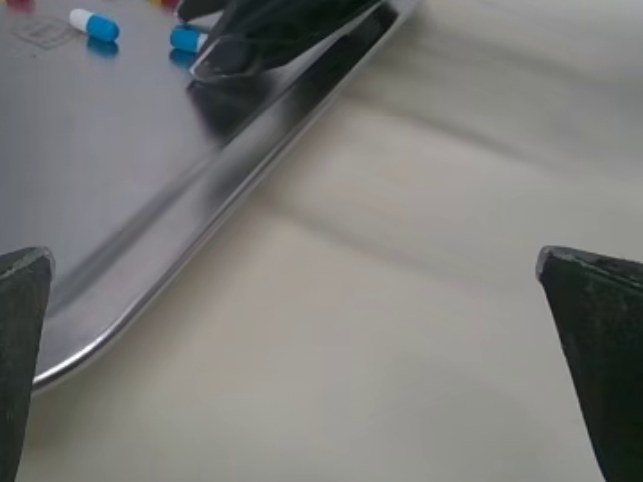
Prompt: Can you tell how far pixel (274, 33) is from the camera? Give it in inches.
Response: ~8.1 inches

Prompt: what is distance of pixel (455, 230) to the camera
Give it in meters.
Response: ~0.196 meters

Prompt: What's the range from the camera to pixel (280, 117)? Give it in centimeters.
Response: ~18.4 centimeters

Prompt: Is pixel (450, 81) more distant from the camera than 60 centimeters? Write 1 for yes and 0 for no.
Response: 0

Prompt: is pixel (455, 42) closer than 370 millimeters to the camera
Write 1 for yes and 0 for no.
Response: 1

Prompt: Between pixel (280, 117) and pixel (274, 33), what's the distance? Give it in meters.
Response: ~0.037 meters

